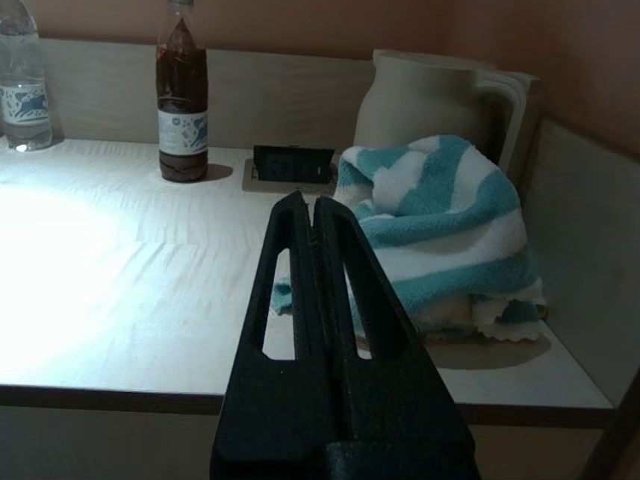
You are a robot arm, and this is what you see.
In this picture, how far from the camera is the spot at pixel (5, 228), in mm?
465 mm or so.
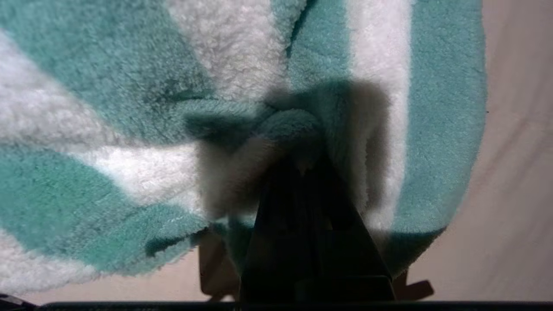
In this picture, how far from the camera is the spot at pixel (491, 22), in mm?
145 mm or so.
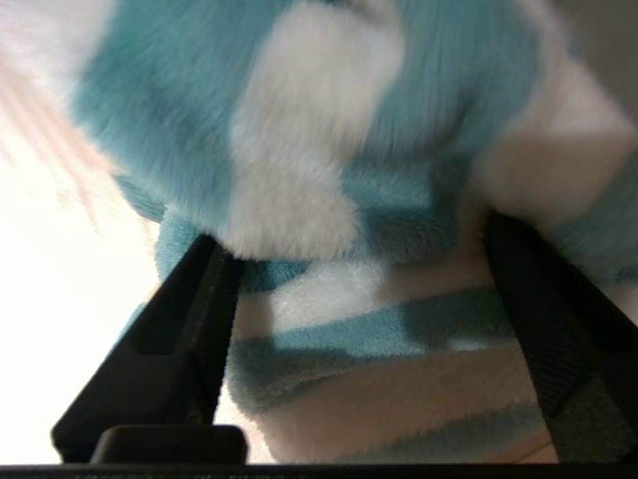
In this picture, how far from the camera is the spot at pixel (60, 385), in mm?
198 mm or so.
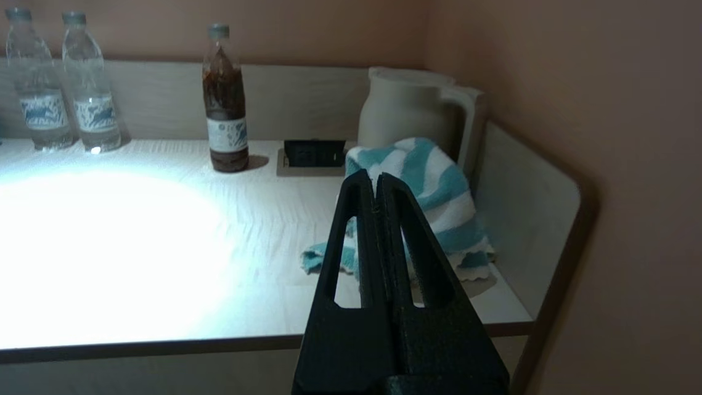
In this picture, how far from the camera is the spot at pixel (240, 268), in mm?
454 mm or so.
